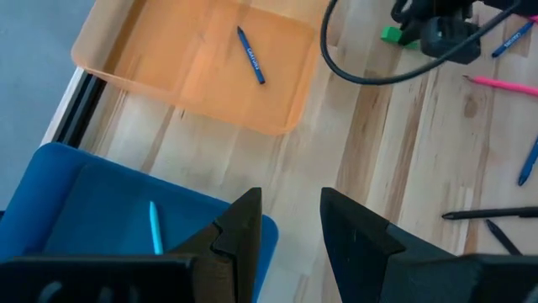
**Question:** Which way should the end effector shift to line up with the light blue stick near (154,215), left or right? Reply in plain English.
**Answer:** Aligning the TCP with the light blue stick near (154,215) requires a shift to the left.

**Question:** Which way should the end effector shift to line up with the green eraser, left or right? Reply in plain English.
**Answer:** Aligning the TCP with the green eraser requires a shift to the right.

**Question:** Which way should the end effector shift to line up with the dark blue pen near (255,63), left or right? Reply in plain English.
**Answer:** Aligning the TCP with the dark blue pen near (255,63) requires a shift to the left.

